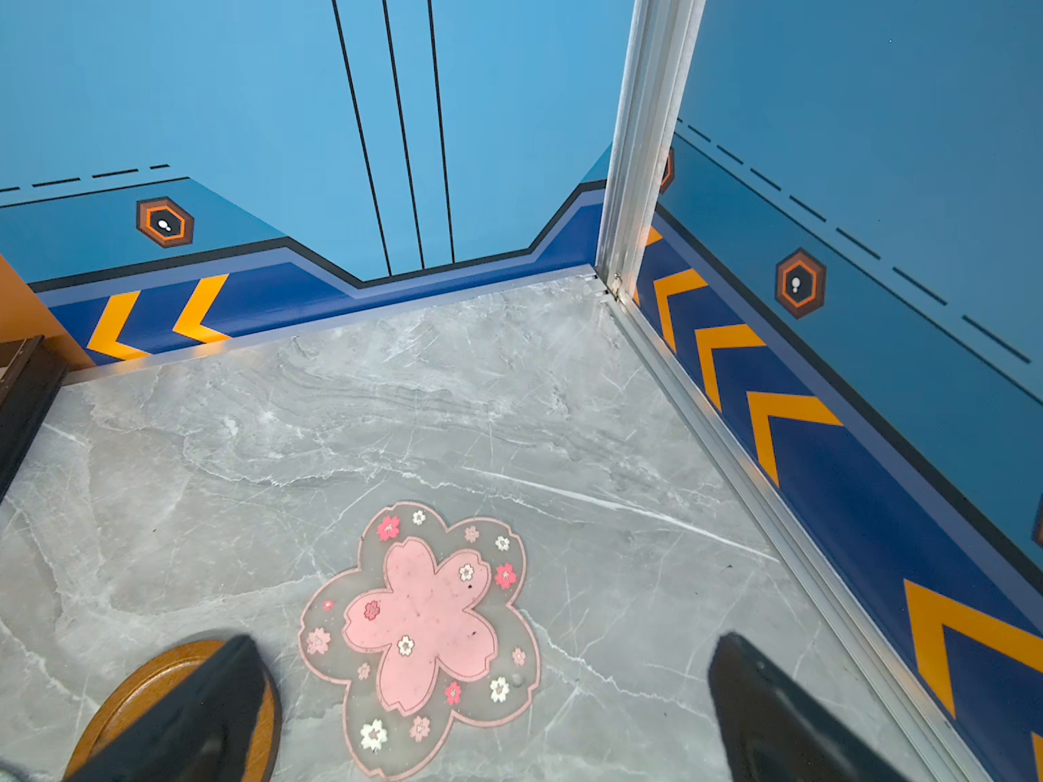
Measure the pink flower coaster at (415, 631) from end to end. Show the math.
Actual span ~ 14.1 cm
Endpoints: (372, 521), (476, 725)
Span in the image = sqrt((476 - 372)**2 + (725 - 521)**2) = 229 px
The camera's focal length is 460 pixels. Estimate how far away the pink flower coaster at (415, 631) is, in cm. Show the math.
Depth = focal length * actual span / span in the image = 460 * 14.1 / 229 = 28.3 cm
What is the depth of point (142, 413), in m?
0.416
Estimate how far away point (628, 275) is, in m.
0.550
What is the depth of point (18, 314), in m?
0.432
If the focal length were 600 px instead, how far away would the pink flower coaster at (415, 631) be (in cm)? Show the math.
Depth = focal length * actual span / span in the image = 600 * 14.1 / 229 = 36.9 cm
